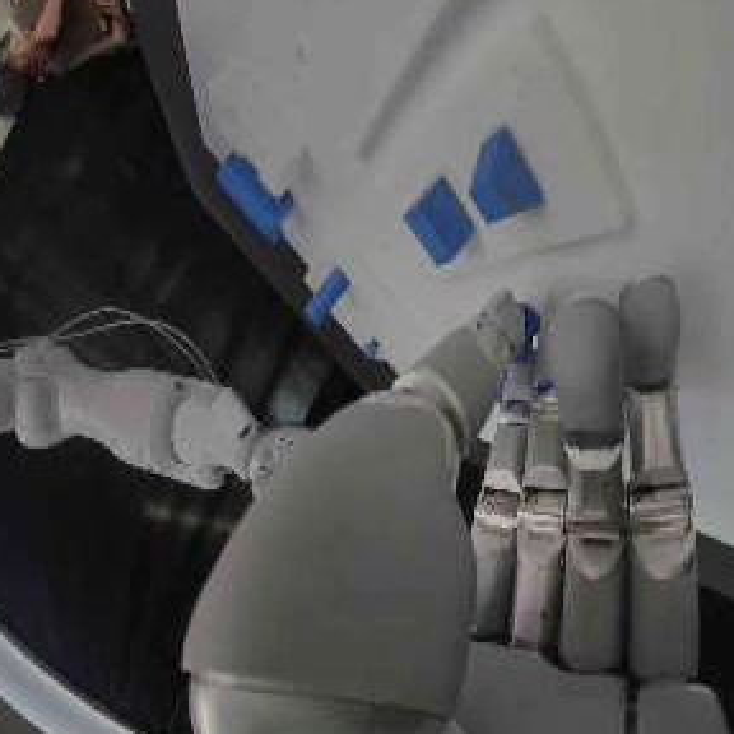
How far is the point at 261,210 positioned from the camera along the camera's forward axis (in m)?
0.26

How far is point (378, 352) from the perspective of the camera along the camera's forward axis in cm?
36.7

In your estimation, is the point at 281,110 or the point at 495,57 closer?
the point at 495,57

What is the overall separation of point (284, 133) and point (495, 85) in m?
0.15

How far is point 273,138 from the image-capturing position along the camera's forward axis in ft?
0.64

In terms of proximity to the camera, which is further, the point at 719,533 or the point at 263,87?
the point at 263,87

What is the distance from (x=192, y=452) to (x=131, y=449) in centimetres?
8.8

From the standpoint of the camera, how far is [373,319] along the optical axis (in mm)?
302

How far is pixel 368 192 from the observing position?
18.2 cm

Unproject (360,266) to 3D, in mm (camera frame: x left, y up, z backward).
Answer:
(6, 57, -245)

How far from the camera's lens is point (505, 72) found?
3.04 inches

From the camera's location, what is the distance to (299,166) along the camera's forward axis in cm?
21.1

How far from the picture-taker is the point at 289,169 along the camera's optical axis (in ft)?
0.66

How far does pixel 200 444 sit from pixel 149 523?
3.262ft

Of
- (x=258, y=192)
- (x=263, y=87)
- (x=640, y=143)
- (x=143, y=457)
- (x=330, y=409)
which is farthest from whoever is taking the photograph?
(x=330, y=409)

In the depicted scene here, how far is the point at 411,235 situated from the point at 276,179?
9.6cm

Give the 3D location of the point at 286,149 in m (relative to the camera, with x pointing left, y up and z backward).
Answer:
(0.051, 0.104, -0.195)

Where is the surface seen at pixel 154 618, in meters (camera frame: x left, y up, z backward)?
(0.916, -0.757, -1.130)

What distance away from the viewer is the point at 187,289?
0.89m

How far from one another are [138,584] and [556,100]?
158.1 centimetres

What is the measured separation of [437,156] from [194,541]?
138.1 centimetres

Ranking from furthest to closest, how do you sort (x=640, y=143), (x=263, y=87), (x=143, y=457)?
(x=143, y=457), (x=263, y=87), (x=640, y=143)
